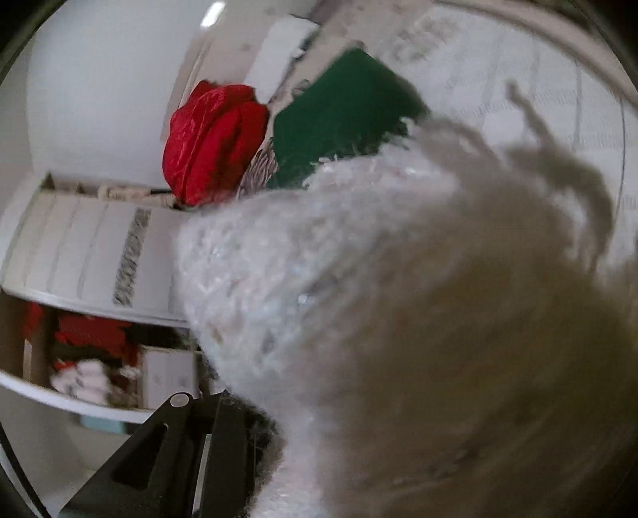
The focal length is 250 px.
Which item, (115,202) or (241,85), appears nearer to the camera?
(241,85)

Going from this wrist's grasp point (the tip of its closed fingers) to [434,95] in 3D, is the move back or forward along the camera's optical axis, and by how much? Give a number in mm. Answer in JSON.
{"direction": "forward", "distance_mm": 48}

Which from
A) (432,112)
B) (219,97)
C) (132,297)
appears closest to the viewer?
(432,112)

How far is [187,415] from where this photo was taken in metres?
0.065

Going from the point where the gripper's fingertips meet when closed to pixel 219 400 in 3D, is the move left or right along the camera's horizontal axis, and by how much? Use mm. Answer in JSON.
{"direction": "left", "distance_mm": 37}

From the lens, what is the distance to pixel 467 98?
14.9 centimetres

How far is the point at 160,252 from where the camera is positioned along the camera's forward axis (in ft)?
4.537

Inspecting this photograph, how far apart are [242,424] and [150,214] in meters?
1.867

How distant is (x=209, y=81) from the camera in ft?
2.355

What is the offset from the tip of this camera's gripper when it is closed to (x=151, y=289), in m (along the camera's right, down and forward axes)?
(-1.039, 0.091, 1.119)

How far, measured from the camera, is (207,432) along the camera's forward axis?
6.7cm

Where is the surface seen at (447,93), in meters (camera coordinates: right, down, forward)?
(0.122, -0.167, 0.166)

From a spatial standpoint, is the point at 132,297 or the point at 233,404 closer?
the point at 233,404

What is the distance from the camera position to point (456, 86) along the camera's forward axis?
156 millimetres

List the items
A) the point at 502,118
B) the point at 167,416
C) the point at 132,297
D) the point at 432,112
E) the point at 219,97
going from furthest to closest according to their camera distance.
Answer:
the point at 132,297 > the point at 219,97 > the point at 432,112 > the point at 502,118 > the point at 167,416

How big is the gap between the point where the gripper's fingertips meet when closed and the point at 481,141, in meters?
0.184

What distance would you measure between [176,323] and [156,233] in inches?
25.75

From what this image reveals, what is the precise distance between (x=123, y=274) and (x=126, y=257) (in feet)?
0.404

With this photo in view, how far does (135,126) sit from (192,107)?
37.99 inches

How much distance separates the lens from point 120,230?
125.2 cm

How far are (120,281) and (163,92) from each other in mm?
1214

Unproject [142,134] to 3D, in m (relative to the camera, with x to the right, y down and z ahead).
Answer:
(-1.246, -0.942, 1.194)

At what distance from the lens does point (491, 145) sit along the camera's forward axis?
13.6 cm

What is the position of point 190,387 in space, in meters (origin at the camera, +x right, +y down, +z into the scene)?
(-0.807, 0.741, 1.245)

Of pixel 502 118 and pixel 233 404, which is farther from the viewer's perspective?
pixel 502 118

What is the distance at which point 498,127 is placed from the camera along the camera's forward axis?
12.9 cm

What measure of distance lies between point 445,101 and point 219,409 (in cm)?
27.6
